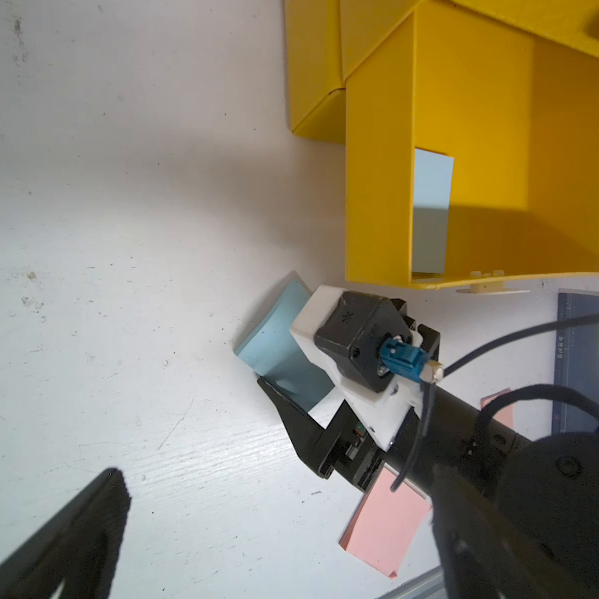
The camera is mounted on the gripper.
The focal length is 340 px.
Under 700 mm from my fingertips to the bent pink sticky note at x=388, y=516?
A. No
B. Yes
B
